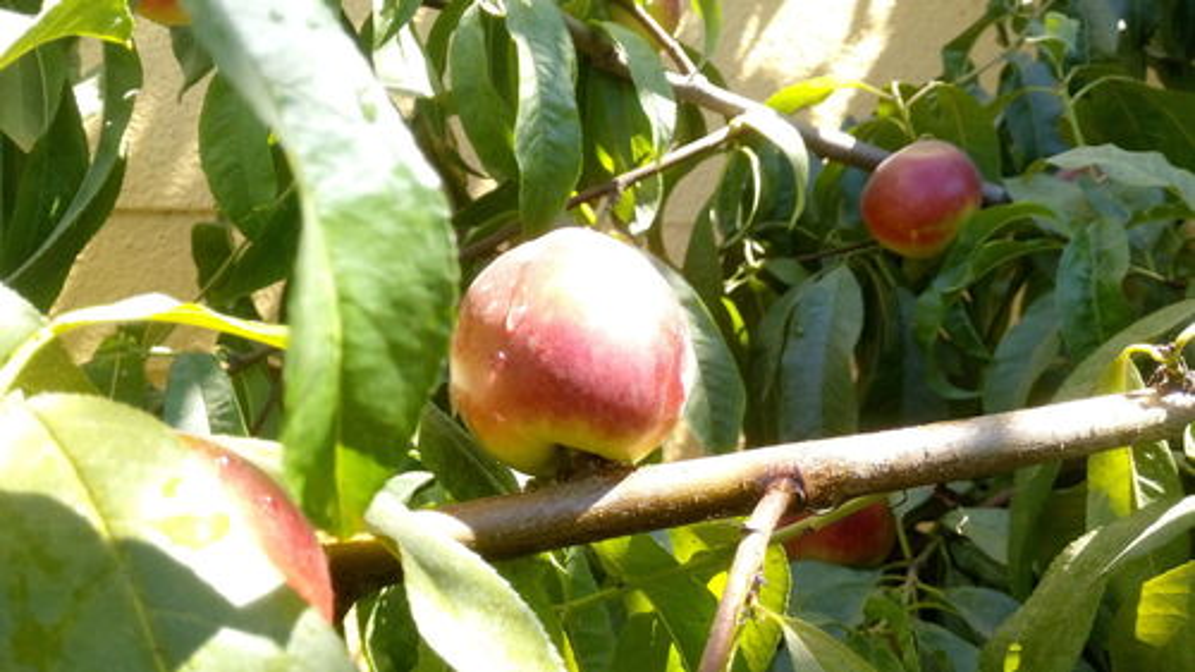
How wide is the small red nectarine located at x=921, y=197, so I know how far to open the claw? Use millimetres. It's about 52 mm across.
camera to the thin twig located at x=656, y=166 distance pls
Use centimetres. That's 83.7 cm.
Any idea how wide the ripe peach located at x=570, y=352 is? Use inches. I'd say 2.5 in.
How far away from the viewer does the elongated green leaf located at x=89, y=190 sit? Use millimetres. It's roughly 795 mm from the lens.
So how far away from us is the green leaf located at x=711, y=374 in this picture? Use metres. It's roughly 0.837 m from the lens.
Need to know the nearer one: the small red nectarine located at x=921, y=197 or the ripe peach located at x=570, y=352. The ripe peach, by the look of it.
